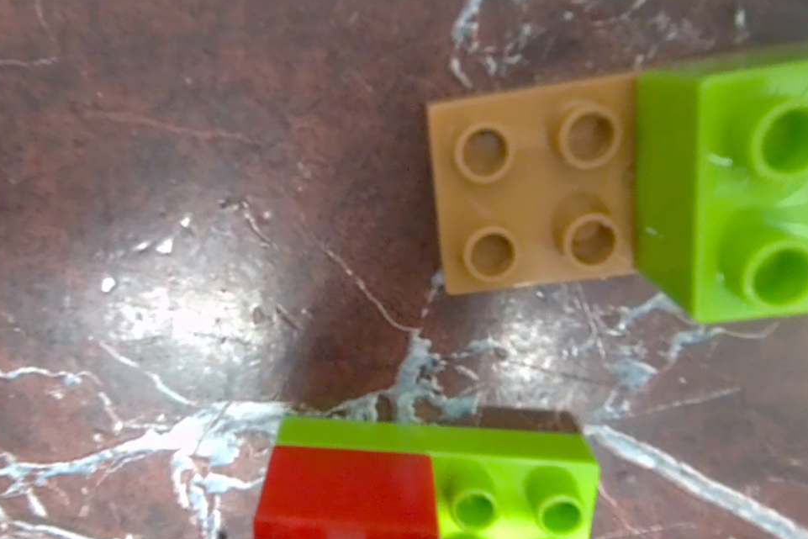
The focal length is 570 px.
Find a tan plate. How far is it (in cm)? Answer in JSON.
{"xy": [530, 192], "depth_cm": 9.4}
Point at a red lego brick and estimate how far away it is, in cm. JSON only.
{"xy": [344, 504], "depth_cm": 9.9}
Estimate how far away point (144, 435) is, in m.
0.128
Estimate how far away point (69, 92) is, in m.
0.108
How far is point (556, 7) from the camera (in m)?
0.096
